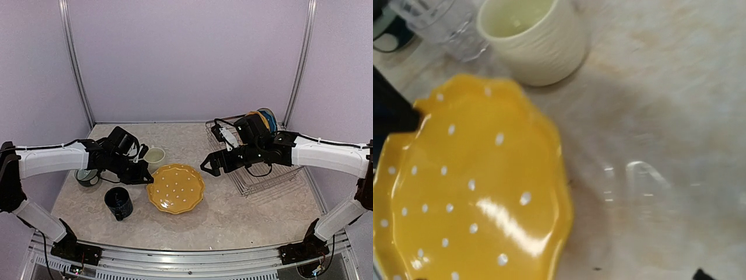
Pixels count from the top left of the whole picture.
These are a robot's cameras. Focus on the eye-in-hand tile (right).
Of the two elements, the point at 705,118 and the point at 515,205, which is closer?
the point at 515,205

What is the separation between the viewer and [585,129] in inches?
11.79

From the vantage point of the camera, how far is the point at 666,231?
0.790 feet

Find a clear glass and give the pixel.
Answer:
[437, 20]

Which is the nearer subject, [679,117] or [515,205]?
[515,205]

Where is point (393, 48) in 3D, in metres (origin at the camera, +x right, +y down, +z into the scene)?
(-0.264, -0.148, 0.433)

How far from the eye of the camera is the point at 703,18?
0.294m

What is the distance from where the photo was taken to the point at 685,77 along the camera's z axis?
281mm

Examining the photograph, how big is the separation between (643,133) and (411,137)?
215 mm

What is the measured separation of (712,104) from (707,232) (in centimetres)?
11.8

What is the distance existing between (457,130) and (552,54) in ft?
0.404

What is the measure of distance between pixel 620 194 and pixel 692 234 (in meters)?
0.072

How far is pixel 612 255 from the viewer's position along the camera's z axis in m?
0.249

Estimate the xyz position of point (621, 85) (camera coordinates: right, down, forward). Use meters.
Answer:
(0.068, -0.057, 0.302)

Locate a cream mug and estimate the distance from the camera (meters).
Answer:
(533, 35), 0.266 meters

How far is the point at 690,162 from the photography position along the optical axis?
25.3cm

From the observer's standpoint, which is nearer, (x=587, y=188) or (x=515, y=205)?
(x=515, y=205)

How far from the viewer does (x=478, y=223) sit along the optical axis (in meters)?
0.206

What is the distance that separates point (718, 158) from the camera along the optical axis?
0.244 meters
